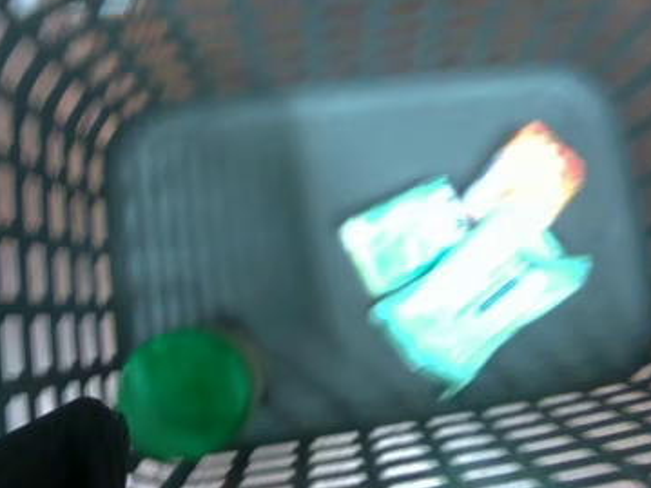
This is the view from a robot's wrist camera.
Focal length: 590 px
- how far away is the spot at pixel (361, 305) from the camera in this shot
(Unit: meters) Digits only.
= 0.397
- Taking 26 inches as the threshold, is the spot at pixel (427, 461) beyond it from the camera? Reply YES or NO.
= NO.
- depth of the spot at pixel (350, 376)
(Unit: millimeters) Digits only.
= 391
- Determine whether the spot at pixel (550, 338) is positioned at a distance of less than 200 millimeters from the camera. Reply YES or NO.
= NO.
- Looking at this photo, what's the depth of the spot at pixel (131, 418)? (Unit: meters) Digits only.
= 0.308
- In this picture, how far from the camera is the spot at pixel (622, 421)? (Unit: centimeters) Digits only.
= 30.6
